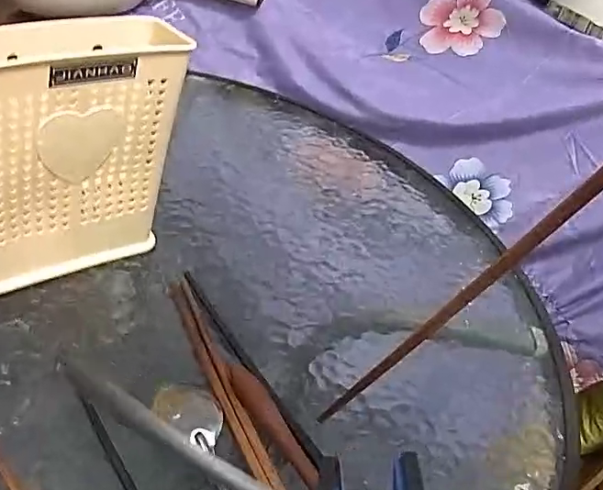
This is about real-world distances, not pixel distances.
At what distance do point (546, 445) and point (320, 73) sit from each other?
0.73 metres

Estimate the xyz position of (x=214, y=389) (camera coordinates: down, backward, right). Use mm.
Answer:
(83, -318, -52)

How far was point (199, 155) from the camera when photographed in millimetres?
553

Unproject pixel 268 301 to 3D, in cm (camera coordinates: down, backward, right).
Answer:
(4.0, -40.0, -2.4)

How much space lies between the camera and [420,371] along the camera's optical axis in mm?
379

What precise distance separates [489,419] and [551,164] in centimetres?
59.6

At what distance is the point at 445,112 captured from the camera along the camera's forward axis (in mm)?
887

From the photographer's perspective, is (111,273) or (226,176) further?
(226,176)

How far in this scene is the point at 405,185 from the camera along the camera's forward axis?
2.000 feet

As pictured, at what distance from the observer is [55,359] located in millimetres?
311

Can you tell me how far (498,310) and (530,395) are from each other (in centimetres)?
9.7

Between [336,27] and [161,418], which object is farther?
[336,27]

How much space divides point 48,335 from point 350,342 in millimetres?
204

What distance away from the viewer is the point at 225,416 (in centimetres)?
30.3

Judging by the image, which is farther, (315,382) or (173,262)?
(173,262)

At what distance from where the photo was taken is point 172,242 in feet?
1.40

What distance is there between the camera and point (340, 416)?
33.0 cm
